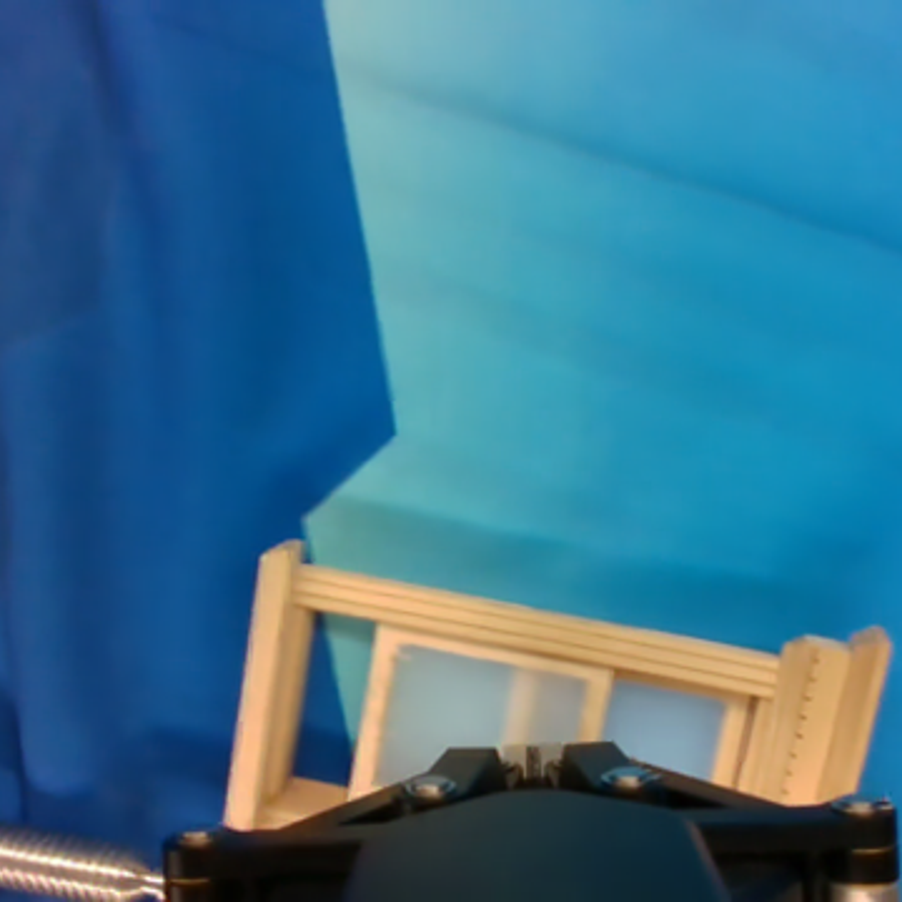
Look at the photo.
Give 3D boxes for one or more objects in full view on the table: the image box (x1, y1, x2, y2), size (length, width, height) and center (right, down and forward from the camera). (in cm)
wooden frame with sliding panels: [226, 541, 892, 829]; [14.6, 6.5, 2.8]; [2.5, 6.1, 26.7] cm

